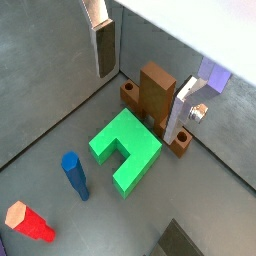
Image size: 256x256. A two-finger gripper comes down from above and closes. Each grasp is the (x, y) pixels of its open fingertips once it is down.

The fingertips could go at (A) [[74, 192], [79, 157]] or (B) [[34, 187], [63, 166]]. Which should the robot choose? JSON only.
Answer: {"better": "A", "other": "finger_hits_object"}

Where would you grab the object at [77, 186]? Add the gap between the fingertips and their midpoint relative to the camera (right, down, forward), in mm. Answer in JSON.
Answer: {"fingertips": [[61, 185], [88, 163]], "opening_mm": 44, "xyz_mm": [-72, 50, 228]}

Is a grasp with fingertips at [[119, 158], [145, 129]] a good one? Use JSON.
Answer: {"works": false, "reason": "blocked"}

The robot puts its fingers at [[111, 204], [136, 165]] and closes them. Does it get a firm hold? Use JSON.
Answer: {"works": false, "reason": "finger_hits_object"}

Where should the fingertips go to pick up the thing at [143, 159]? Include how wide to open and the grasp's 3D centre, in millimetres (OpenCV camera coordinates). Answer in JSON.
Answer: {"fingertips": [[121, 162], [163, 153]], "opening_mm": 87, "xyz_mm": [35, 43, 311]}

